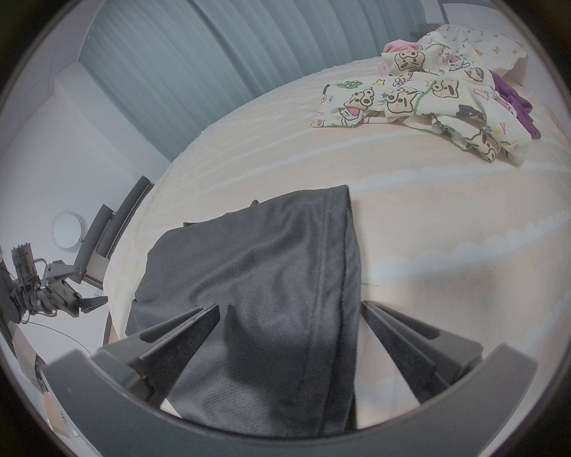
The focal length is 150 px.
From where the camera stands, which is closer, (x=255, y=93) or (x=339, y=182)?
(x=339, y=182)

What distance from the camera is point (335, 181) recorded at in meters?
0.15

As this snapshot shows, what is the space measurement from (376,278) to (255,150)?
0.29 m

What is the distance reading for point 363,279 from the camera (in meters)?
0.09

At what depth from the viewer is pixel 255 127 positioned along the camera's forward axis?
0.38 metres

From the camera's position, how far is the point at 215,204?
0.23m

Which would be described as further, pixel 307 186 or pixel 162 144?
pixel 162 144

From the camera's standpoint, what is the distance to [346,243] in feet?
0.34

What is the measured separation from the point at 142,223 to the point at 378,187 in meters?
0.71

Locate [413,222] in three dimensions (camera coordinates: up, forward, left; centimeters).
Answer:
(0.4, 9.5, -9.6)

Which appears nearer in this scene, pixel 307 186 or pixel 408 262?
pixel 408 262

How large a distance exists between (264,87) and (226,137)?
1.10 metres

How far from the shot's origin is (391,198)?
0.11m

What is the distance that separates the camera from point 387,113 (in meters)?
0.15

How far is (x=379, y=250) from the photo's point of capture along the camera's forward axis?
0.10 metres

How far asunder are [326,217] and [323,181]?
0.218ft

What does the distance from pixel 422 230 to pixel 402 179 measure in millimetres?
53

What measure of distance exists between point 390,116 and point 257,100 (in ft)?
3.32

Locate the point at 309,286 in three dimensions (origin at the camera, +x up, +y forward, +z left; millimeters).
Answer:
(-37, 95, -16)

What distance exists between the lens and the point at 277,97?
566 millimetres

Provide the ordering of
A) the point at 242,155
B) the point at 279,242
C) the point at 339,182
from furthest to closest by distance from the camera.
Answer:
the point at 242,155, the point at 339,182, the point at 279,242

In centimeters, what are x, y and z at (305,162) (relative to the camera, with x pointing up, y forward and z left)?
(8.5, 18.7, -2.6)

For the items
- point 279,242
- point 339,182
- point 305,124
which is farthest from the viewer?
point 305,124
